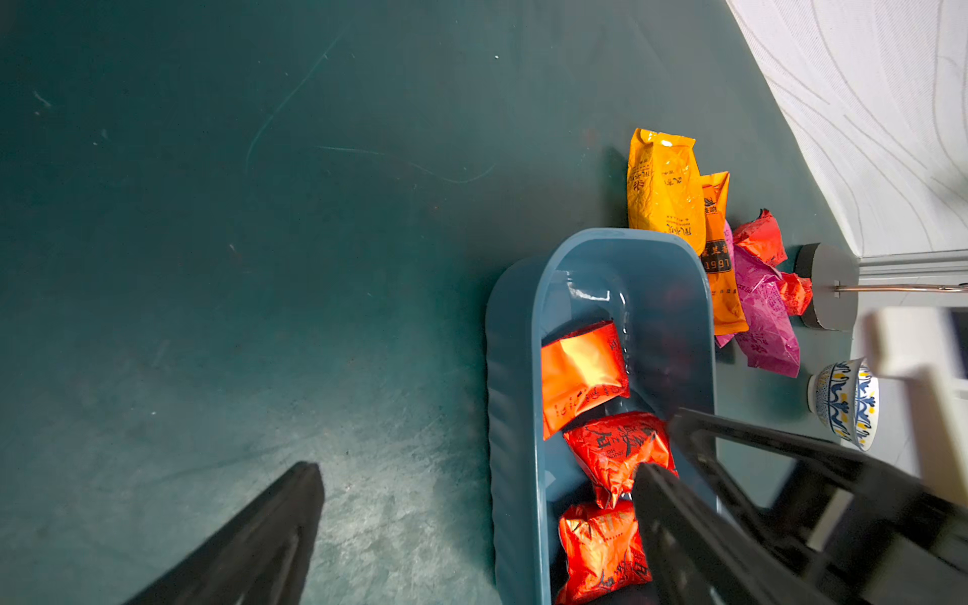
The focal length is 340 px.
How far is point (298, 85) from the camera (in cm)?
16.8
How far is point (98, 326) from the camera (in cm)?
13.0
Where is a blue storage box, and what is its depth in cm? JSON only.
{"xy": [630, 276], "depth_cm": 25.5}
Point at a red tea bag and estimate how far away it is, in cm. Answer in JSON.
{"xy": [620, 442], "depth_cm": 23.0}
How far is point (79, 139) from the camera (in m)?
0.13
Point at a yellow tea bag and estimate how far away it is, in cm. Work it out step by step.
Pixel: (663, 171)
Edges: (627, 195), (702, 190)
Span in the image = √((702 − 627)² + (195 − 190)²) = 75 px
Physical span ≈ 6.2 cm
Distance = focal length × physical span ÷ span in the image = 340 × 6.2 ÷ 75 = 28.1 cm
